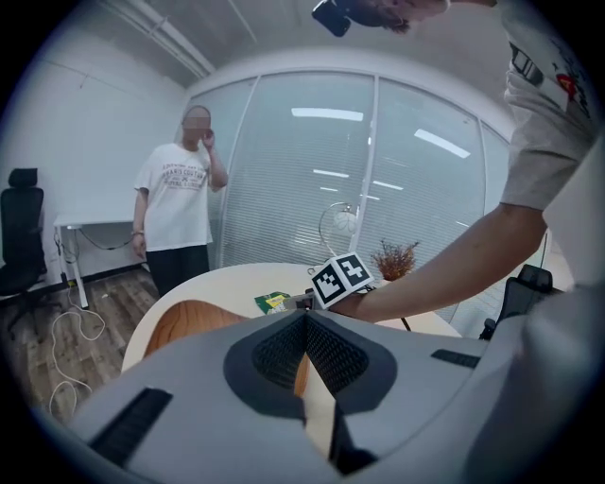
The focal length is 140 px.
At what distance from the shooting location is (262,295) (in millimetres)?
445

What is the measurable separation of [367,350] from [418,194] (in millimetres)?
1097

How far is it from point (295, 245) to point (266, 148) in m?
0.768

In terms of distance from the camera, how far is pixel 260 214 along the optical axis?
1.023 metres

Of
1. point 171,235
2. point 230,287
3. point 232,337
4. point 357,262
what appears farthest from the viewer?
point 171,235

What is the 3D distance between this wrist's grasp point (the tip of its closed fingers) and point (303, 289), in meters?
0.460

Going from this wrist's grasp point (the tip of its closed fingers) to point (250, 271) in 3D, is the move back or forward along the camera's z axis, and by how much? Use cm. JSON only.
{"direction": "forward", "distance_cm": 49.9}

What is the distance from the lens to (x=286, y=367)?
76mm

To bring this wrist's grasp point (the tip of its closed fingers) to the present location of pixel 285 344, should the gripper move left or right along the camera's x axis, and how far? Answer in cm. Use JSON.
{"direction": "left", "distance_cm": 2.1}

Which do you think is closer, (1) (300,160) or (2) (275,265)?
(2) (275,265)

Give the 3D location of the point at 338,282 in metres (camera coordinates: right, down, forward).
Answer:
(0.052, 0.064, 0.210)

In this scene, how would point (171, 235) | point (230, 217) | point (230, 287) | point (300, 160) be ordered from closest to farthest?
point (230, 287) < point (171, 235) < point (300, 160) < point (230, 217)

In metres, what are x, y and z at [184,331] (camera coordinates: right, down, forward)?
(-0.206, 0.157, 0.177)

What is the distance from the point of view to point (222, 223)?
1.095m

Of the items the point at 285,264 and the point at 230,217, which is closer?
the point at 285,264

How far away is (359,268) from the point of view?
0.232m

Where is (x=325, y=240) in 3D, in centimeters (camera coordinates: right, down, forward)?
(14.0, 0.1, 95.5)

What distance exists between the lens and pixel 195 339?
55mm

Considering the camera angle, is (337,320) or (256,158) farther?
(256,158)

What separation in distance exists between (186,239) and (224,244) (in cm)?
45.2

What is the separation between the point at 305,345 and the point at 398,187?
3.401ft

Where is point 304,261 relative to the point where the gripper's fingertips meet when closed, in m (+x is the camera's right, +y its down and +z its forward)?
(-0.008, 0.095, 0.890)

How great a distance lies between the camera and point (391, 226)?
0.848m

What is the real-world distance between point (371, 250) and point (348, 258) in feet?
2.453

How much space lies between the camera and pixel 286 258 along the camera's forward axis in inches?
40.28

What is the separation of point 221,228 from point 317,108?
122.5cm

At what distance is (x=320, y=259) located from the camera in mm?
978
